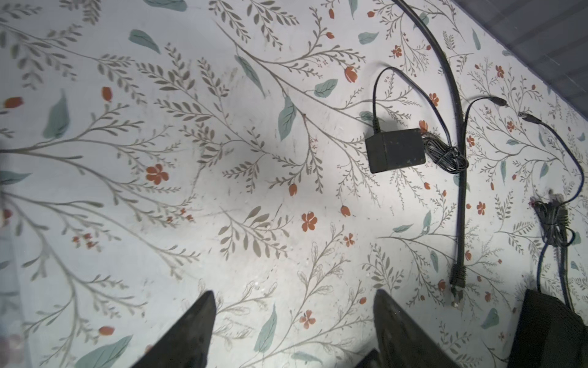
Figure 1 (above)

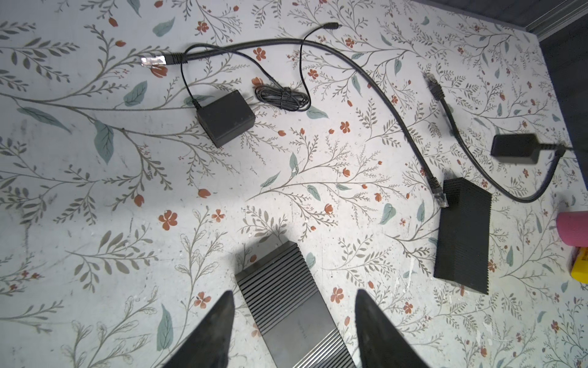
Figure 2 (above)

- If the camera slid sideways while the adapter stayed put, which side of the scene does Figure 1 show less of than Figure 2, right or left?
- right
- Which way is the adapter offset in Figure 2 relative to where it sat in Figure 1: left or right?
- left
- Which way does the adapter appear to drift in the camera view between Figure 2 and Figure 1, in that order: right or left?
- right
